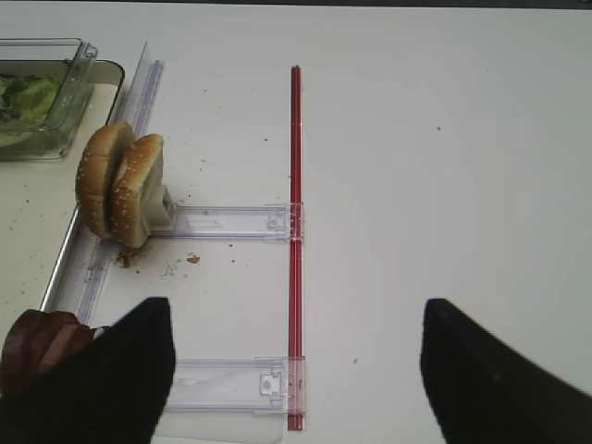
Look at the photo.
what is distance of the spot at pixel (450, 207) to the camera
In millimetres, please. about 393 millimetres
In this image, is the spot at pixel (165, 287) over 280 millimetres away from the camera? yes
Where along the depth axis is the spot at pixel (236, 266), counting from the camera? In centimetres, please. about 36.7 centimetres
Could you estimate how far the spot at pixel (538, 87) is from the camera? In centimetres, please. about 47.9 centimetres
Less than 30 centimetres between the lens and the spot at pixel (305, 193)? no
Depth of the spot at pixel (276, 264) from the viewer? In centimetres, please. about 36.7 centimetres
